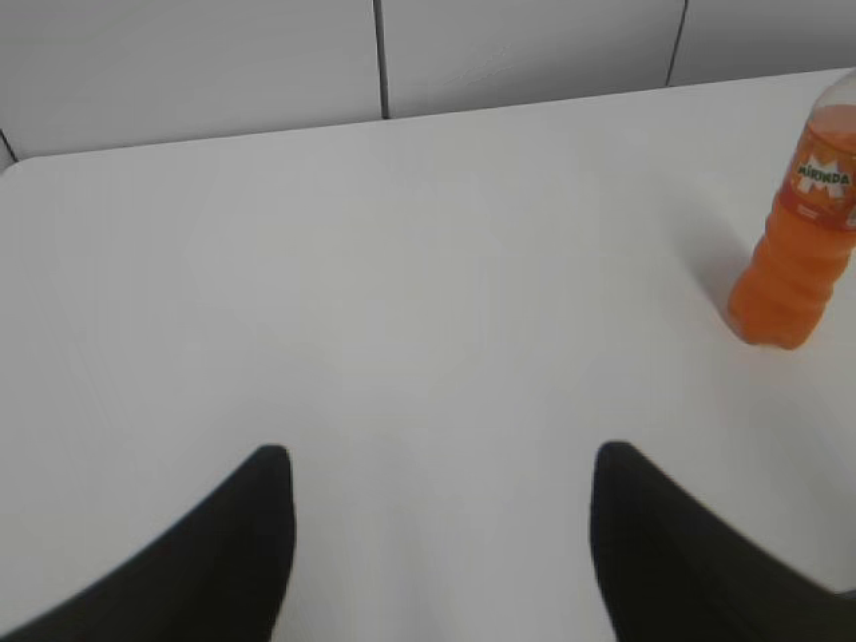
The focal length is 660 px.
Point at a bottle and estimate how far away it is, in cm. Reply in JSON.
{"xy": [777, 301], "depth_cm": 46.5}
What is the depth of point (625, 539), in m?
0.10
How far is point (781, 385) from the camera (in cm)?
45.7
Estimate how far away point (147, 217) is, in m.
0.60
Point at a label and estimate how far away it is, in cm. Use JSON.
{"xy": [819, 190], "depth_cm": 40.5}
